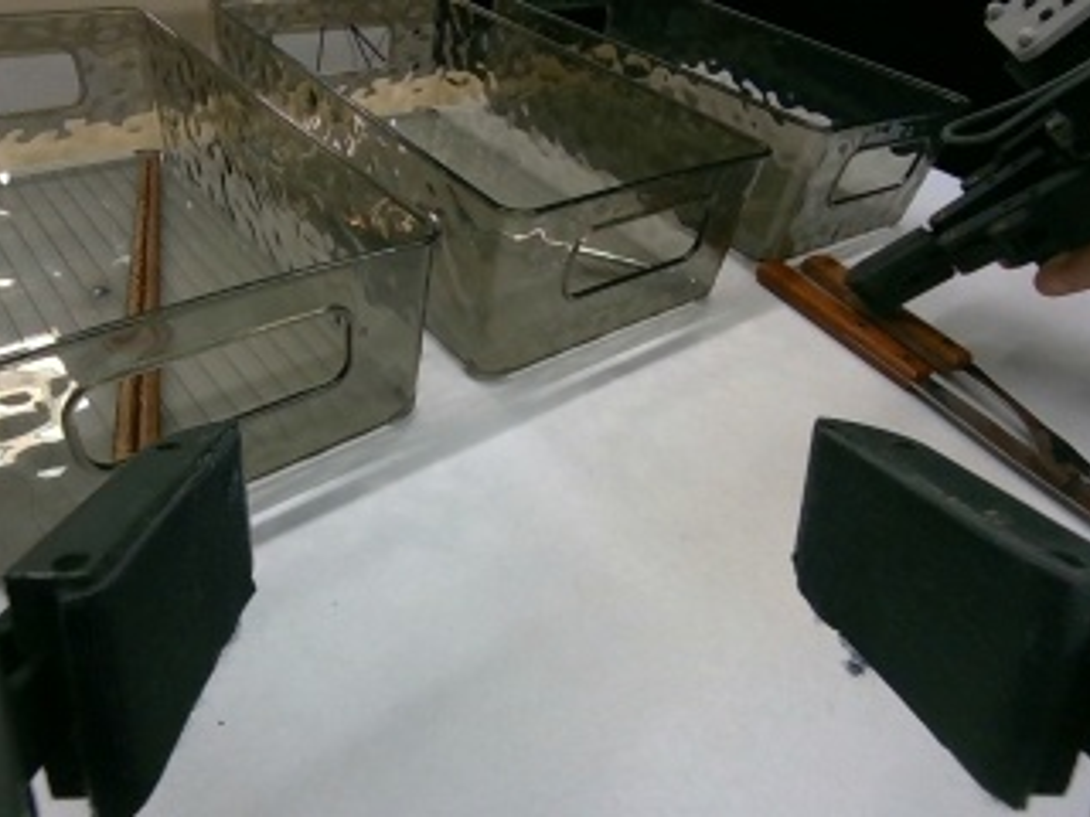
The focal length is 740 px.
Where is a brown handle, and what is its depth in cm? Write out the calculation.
Position in the image: (826, 311)
Endpoints: (760, 264), (923, 380)
Size in pixels = sqrt((923 - 760)**2 + (380 - 264)**2) = 200 px
Physical size ~ 9.9 cm
Distance = focal length * physical size / size in pixels = 740 * 9.9 / 200 = 36.6 cm
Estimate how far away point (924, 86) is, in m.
0.43
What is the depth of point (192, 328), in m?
0.19
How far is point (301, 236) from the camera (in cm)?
30.9
